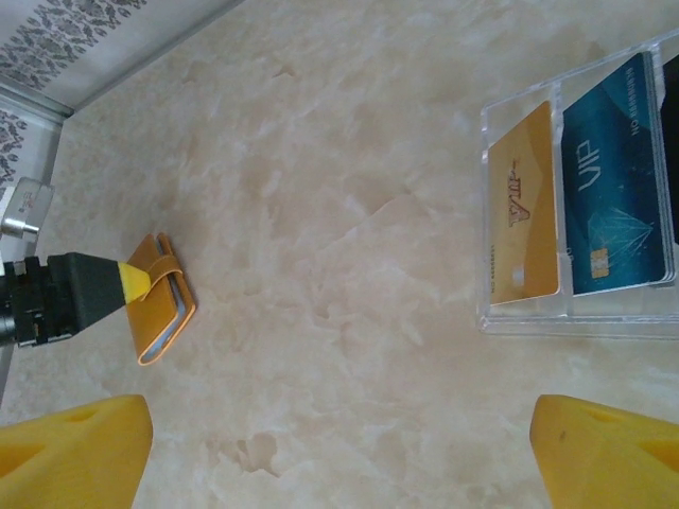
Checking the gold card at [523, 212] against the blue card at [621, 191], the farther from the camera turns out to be the gold card.
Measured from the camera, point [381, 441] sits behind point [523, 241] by 2.1 inches.
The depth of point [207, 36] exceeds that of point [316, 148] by 5.5 inches.
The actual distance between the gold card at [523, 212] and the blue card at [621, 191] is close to 1.6 inches.
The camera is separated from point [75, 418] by 3.1 inches.
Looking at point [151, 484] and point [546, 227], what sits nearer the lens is point [546, 227].
